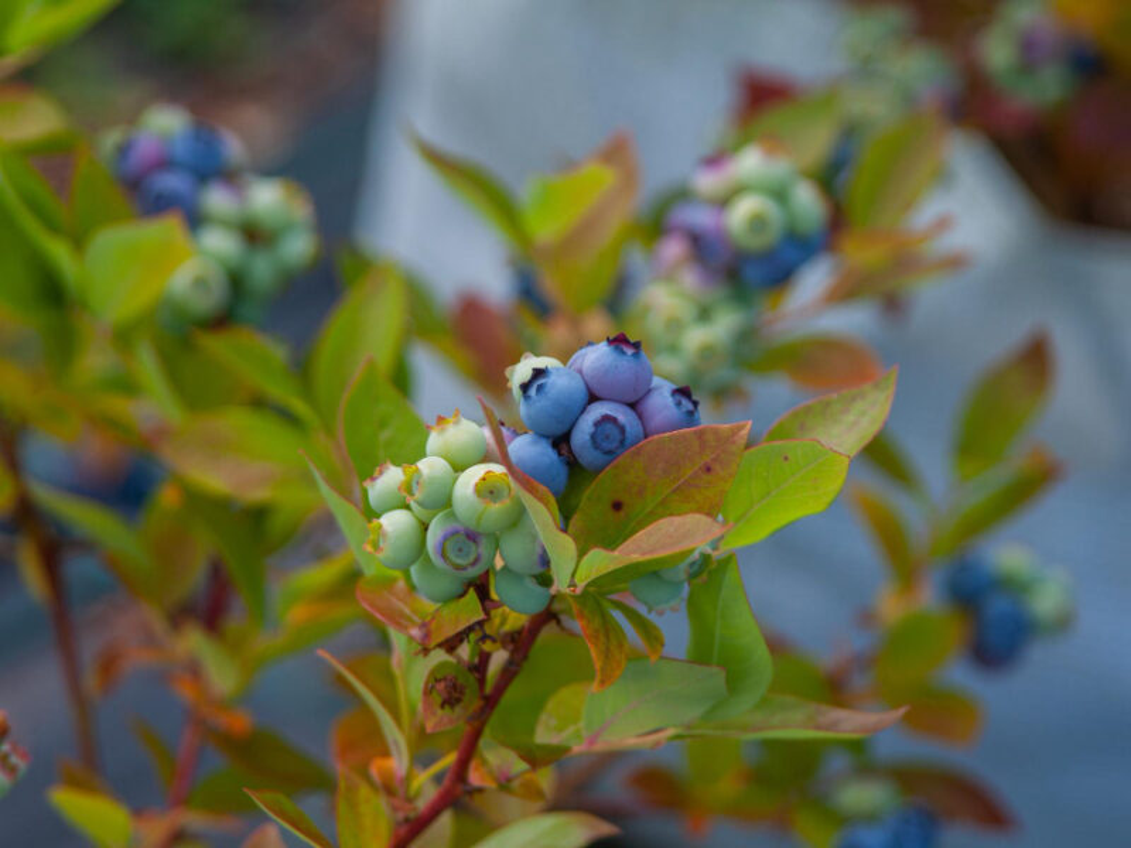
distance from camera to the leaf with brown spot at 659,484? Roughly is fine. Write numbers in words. Three hundred eighteen millimetres
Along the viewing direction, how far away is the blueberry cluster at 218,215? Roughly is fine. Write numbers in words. Four hundred seventy-four millimetres
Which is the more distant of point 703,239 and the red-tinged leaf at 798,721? Point 703,239
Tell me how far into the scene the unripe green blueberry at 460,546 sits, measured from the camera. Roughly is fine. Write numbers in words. Three hundred thirteen millimetres
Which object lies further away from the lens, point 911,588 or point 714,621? Point 911,588
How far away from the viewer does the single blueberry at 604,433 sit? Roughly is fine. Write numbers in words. Three hundred twenty millimetres
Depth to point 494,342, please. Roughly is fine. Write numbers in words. Five hundred thirteen millimetres
